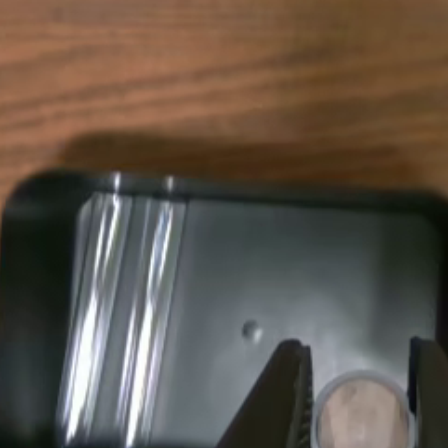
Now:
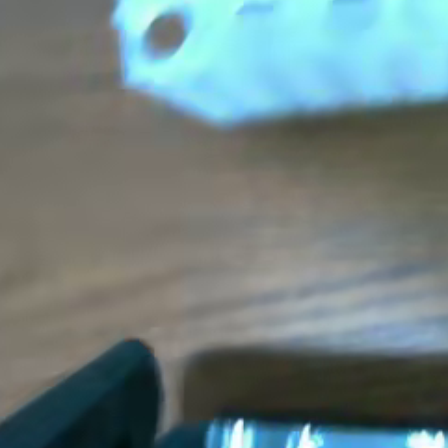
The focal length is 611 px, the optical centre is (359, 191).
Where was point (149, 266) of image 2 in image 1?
[42, 47]
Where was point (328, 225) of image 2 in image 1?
[224, 11]
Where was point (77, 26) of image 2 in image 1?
out of view
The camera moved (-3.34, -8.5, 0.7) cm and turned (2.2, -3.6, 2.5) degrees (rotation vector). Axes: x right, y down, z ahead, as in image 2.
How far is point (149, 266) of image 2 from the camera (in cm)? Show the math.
Same point in image 1: (42, 47)
Lens distortion: small
Corrected for the turn = (42, 47) rotated by (-2.2, 3.6, -2.5) degrees = (86, 88)
Parallax in y = 88 − 266 = -178 px
Pixels from centre = 88 − 191 = -103 px
Depth = (focal length × move down − pixels from centre × move ahead) / parallax = (611 × (-8.5) − (-103) × 0.7) / (-178) = (-5193.5 − (-72.1)) / (-178) = -5121.4 / (-178) = 28.8 cm
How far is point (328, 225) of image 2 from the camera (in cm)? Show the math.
Same point in image 1: (224, 11)
Lens distortion: small
Corrected for the turn = (224, 11) rotated by (-2.2, 3.6, -2.5) degrees = (258, 43)
Parallax in y = 43 − 225 = -182 px
Pixels from centre = 43 − 191 = -148 px
Depth = (focal length × move down − pixels from centre × move ahead) / parallax = (611 × (-8.5) − (-148) × 0.7) / (-182) = (-5193.5 − (-103.6)) / (-182) = -5089.9 / (-182) = 28.0 cm
